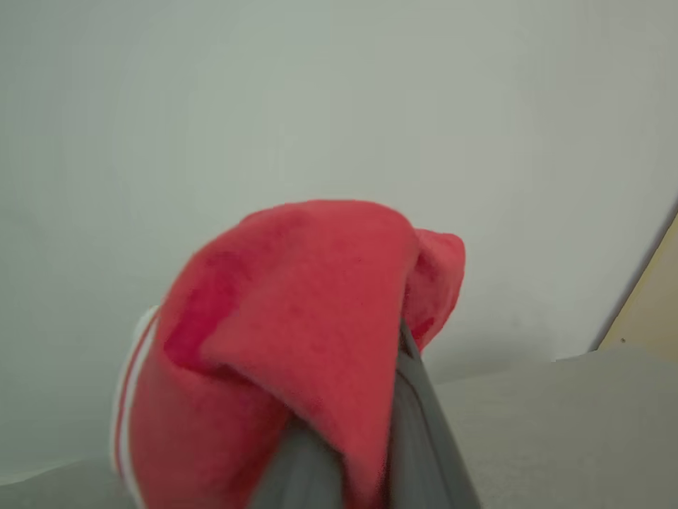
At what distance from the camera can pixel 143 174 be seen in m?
0.37

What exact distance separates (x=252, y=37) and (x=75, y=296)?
32.9 centimetres

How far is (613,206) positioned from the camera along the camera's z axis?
0.65 metres

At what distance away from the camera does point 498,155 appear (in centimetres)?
51.1

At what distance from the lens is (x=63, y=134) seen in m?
0.34

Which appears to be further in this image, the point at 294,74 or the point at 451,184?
the point at 451,184

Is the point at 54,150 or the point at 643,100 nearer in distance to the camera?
the point at 54,150

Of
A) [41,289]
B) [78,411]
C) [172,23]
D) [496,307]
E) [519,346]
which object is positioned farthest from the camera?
[519,346]

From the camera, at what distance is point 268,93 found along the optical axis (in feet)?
1.25

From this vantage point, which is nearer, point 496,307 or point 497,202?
point 497,202

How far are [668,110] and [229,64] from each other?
757mm

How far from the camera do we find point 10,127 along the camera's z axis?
32.1 cm

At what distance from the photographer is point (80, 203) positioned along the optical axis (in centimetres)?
36.2

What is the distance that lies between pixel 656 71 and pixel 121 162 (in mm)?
800

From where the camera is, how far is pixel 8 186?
33.6 centimetres

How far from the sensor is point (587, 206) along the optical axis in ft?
2.04

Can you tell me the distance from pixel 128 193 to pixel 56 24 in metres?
0.15

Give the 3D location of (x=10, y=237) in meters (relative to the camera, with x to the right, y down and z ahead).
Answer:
(-0.316, -0.016, 0.351)

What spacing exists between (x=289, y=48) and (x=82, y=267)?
314 millimetres

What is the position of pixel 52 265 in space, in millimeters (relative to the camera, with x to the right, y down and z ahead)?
(-293, 12, 373)

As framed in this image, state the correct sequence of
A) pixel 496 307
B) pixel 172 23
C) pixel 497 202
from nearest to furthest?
pixel 172 23 < pixel 497 202 < pixel 496 307

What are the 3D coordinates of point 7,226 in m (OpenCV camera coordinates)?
(-0.315, -0.026, 0.347)

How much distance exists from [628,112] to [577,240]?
0.24 meters
